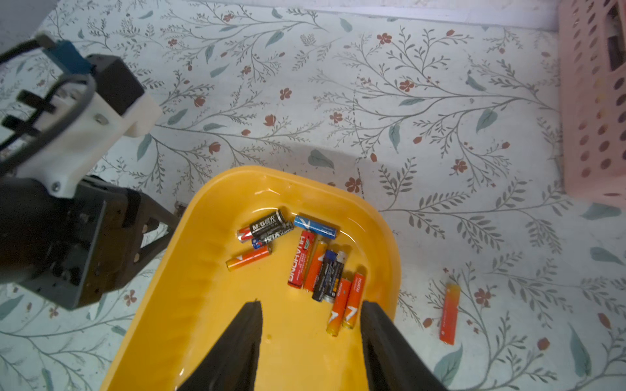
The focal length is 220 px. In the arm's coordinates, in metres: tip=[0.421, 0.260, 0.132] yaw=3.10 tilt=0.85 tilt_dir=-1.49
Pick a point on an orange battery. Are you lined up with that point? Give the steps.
Orange battery: pixel (450, 312)
Going straight down, the gripper lands at: (328, 300)
Offset right in the picture ≈ 0.100 m
Offset up in the picture ≈ -0.008 m
Picture right, in the arm's axes = (cos(yaw), sin(yaw)) = (cos(3.10), sin(3.10)) = (-0.999, 0.042)
Picture up, in the arm's axes = (-sin(yaw), cos(yaw)) = (-0.042, -0.999)
Move = offset right × picture right + offset up × picture up = 0.100 × (-0.999, 0.042) + (-0.008) × (-0.042, -0.999) = (-0.100, 0.012) m
Target = tip + move = (0.421, 0.260) + (-0.100, 0.012) = (0.321, 0.272) m
Distance to move = √((-0.100)² + 0.012²) = 0.101 m
Lined up (within 0.02 m)? 0.101 ≥ 0.02, so no
